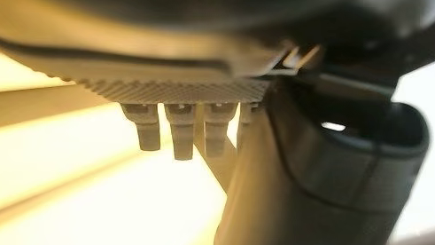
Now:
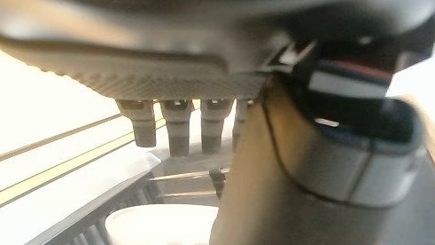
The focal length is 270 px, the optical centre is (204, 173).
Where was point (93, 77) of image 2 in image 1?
on the gripper
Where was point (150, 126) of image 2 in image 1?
moved
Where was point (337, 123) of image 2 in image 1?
on the gripper
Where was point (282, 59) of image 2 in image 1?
on the gripper
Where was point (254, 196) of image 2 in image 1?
moved
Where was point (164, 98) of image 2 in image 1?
on the gripper
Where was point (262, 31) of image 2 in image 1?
on the gripper
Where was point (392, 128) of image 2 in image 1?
on the gripper
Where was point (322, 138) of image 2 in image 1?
on the gripper
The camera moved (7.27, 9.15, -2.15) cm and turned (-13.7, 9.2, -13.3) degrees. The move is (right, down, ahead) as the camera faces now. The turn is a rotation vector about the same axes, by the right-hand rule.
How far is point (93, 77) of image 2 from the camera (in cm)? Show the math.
In image 1: it moves with the camera, so can't triangulate
Depth ≈ 7.0 cm
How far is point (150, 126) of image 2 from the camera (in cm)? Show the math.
In image 1: it moved, so can't triangulate
Depth ≈ 12.9 cm
